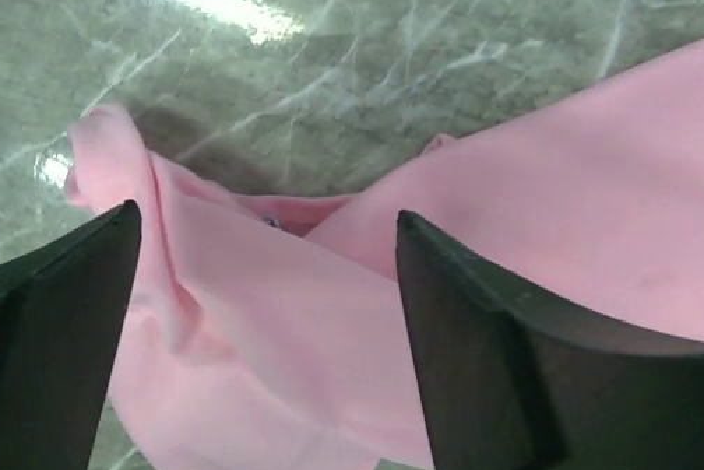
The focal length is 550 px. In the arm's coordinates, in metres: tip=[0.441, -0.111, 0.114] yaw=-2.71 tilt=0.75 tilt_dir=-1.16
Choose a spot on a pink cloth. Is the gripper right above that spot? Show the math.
Pink cloth: pixel (264, 375)
Where the gripper would land: (273, 166)
Error right in the image ≈ -0.004 m
Error up in the image ≈ -0.084 m
Image right, in the arm's axes = (cos(yaw), sin(yaw)) = (cos(-2.71), sin(-2.71)) = (-0.908, -0.418)
Image up, in the arm's axes = (-sin(yaw), cos(yaw)) = (0.418, -0.908)
Move = error right * image right + error up * image up = -0.004 * (-0.908, -0.418) + (-0.084) * (0.418, -0.908) = (-0.031, 0.078) m
Goal = tip + move = (0.441, -0.111) + (-0.031, 0.078) = (0.410, -0.033) m
Distance to move = sqrt((-0.031)^2 + 0.078^2) = 0.084 m
Lined up (within 0.02 m)? 0.084 >= 0.02, so no
